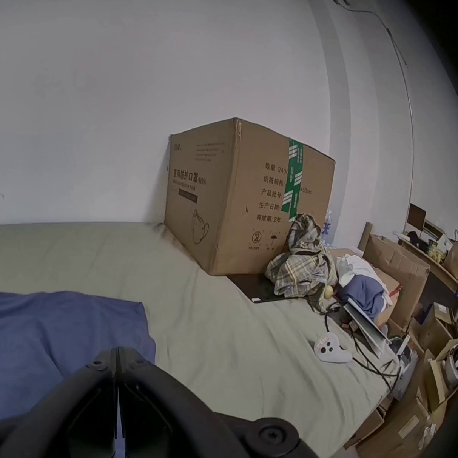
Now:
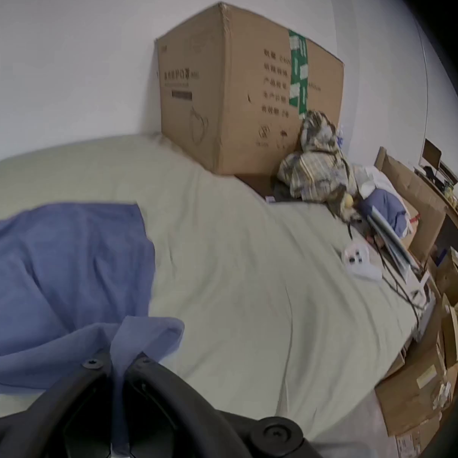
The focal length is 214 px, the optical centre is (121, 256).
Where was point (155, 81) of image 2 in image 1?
[165, 175]
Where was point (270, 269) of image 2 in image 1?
[249, 365]
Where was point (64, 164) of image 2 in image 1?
[76, 247]
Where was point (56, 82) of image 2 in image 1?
[78, 162]
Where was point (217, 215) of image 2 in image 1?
[208, 316]
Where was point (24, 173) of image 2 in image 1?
[38, 247]
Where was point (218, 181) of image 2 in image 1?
[211, 282]
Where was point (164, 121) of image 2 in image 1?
[168, 214]
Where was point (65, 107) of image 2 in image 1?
[82, 188]
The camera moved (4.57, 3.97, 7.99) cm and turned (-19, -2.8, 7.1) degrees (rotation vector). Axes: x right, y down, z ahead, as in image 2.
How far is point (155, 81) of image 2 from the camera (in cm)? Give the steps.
Match in image 1: (165, 175)
Lens distortion: too large to triangulate
Depth by eye ≈ 80.8 cm
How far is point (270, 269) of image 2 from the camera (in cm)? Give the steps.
Match in image 1: (249, 365)
Lens distortion: too large to triangulate
Depth by eye ≈ 29.4 cm
